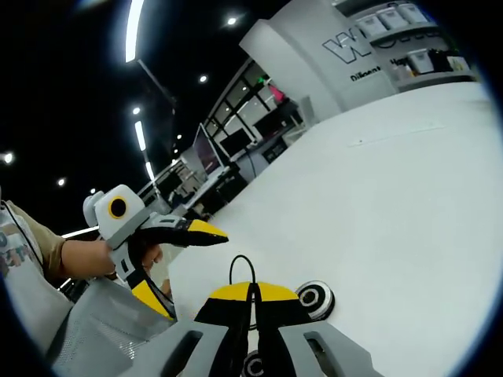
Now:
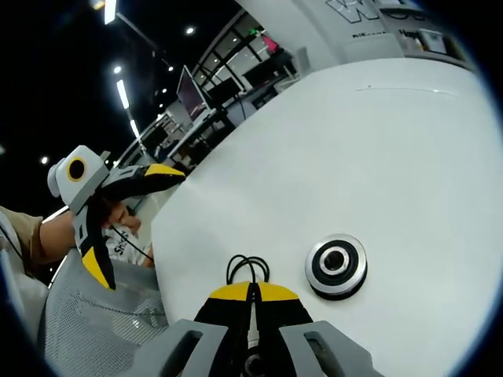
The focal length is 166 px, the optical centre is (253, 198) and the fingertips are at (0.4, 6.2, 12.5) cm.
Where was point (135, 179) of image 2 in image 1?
[178, 231]
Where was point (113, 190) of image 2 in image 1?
[152, 234]
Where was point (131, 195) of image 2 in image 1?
[169, 242]
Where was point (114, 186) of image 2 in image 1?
[154, 231]
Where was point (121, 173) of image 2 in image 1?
[161, 221]
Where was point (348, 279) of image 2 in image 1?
[318, 308]
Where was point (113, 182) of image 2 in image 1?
[154, 227]
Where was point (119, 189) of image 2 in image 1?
[158, 234]
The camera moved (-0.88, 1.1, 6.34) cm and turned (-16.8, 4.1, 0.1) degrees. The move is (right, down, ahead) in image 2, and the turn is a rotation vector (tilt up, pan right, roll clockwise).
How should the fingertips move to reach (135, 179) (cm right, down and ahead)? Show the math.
In image 1: (178, 231)
Lens distortion: too large to triangulate
Depth ≈ 15.2 cm
Right of the camera ≈ -13.3 cm
Down from the camera ≈ -2.2 cm
Offset = (right, down, depth) - fingertips = (-13.3, -2.2, 15.2) - (0.4, 6.2, 12.5) = (-13.7, -8.4, 2.7) cm
Between the fingers? no
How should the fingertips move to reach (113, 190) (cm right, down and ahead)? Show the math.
In image 1: (152, 234)
Lens distortion: too large to triangulate
Depth ≈ 15.8 cm
Right of the camera ≈ -18.1 cm
Down from the camera ≈ -1.1 cm
Offset = (right, down, depth) - fingertips = (-18.1, -1.1, 15.8) - (0.4, 6.2, 12.5) = (-18.5, -7.3, 3.3) cm
Between the fingers? no
